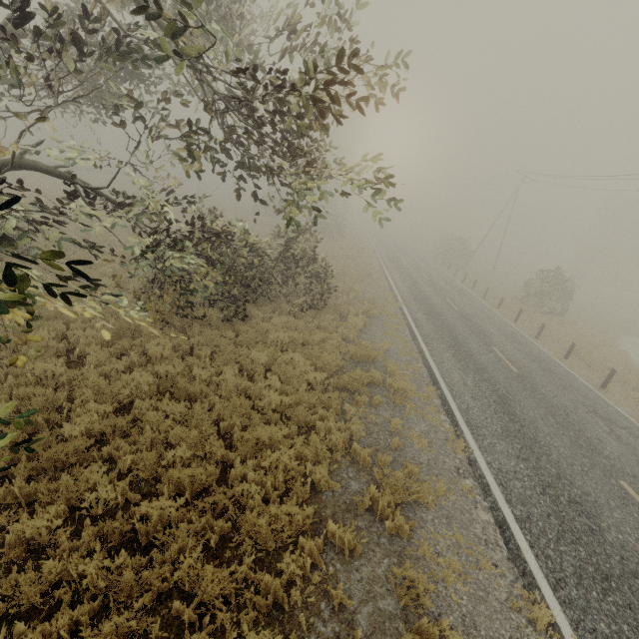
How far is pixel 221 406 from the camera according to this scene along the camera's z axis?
281 inches

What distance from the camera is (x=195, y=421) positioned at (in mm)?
6516

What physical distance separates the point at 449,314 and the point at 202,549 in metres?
16.7

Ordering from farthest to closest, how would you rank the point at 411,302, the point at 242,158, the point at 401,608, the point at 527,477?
the point at 411,302, the point at 527,477, the point at 242,158, the point at 401,608

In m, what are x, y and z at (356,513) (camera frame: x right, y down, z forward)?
(0.66, 3.45, 5.67)

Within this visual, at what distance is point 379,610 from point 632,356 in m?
26.0

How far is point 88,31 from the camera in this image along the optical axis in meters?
4.34

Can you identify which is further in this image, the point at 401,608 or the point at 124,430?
the point at 124,430

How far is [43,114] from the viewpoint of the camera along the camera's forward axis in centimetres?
470

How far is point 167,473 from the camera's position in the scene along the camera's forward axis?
5480 millimetres

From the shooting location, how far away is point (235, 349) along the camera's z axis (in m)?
9.65

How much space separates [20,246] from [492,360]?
18470 millimetres

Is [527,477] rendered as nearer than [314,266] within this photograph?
Yes

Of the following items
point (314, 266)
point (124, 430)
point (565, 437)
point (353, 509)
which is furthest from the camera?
point (314, 266)

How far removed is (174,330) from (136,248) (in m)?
4.07

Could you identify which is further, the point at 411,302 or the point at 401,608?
the point at 411,302

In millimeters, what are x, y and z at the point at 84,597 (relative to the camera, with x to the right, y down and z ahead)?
(-2886, 3413, 3922)

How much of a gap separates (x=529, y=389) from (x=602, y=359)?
414 inches

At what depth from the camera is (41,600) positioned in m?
3.57

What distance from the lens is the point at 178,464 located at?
5.52 meters

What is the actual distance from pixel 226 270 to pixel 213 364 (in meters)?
2.67

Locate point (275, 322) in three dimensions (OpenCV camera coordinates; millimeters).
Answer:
(-1618, 127, 11633)

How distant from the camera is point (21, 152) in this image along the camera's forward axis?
6277 mm
